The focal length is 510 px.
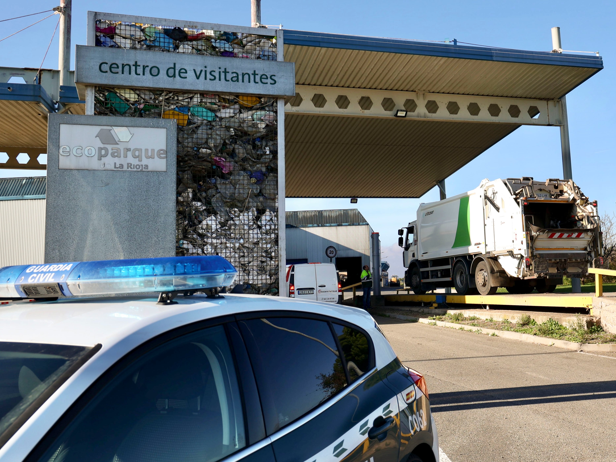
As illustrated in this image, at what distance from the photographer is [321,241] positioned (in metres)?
40.8

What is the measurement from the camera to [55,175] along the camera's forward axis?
7.41 meters

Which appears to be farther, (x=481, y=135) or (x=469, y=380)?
(x=481, y=135)

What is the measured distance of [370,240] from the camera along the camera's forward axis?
24.8 meters

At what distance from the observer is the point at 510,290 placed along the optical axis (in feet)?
57.7

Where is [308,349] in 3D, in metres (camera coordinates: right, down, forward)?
(0.00, 0.53, 2.28)

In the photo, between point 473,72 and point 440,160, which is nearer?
point 473,72

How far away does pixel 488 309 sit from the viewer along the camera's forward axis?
14.4m

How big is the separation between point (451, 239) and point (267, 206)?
10307 millimetres

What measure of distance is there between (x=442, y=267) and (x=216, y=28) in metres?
12.7

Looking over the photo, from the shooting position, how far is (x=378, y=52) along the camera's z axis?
16.2 metres

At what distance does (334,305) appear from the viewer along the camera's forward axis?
2.69 meters

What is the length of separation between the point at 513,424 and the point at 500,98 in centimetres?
1732

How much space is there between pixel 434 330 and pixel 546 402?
713cm

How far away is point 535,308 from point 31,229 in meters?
21.4

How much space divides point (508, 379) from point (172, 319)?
6.25 m

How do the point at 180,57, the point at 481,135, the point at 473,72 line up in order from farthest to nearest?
the point at 481,135 → the point at 473,72 → the point at 180,57

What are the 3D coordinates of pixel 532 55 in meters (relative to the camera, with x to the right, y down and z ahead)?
(7.43, -5.80, 16.84)

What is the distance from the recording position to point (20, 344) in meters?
1.61

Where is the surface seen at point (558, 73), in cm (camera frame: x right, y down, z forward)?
(876, -553, 1782)

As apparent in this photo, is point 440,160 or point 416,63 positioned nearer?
point 416,63

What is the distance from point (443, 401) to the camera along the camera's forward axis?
5.83 metres

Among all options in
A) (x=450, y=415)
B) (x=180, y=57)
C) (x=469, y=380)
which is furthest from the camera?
(x=180, y=57)
